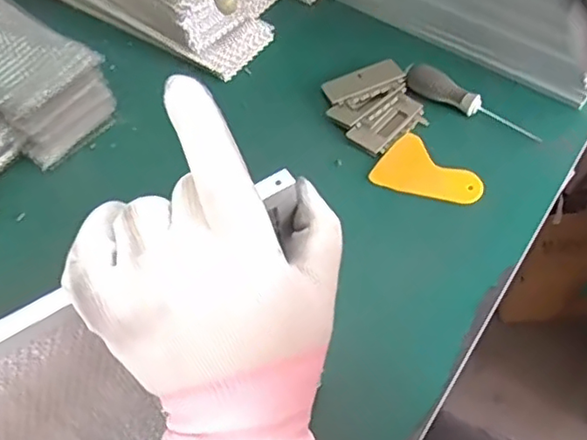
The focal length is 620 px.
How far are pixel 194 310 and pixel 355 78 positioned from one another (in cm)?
46.9

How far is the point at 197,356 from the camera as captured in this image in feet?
0.837

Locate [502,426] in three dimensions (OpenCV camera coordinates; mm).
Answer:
(426, 421, 1233)

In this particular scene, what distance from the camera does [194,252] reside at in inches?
9.80

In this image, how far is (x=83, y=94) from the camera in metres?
0.628

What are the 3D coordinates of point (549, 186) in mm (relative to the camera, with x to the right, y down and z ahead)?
(254, -33, 599)

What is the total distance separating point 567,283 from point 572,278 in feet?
0.041

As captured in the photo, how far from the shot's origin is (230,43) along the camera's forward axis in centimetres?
70.2

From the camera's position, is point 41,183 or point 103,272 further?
point 41,183

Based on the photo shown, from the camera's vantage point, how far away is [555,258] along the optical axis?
1145 mm

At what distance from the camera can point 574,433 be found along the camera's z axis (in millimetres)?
1164

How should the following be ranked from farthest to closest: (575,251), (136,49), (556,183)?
(575,251), (136,49), (556,183)

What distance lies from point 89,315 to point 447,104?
491mm

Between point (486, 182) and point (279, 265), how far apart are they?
39.4cm

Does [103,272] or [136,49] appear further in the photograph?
[136,49]

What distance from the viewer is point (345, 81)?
0.664 meters

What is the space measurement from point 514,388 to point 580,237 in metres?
0.329

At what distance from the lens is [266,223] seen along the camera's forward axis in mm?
256

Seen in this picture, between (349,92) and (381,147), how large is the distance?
0.076 metres

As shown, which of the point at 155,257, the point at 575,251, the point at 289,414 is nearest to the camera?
the point at 155,257

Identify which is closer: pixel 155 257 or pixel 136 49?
pixel 155 257

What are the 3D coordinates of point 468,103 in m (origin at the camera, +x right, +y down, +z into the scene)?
(0.183, -0.122, 0.634)

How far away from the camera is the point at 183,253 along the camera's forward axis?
0.249 meters
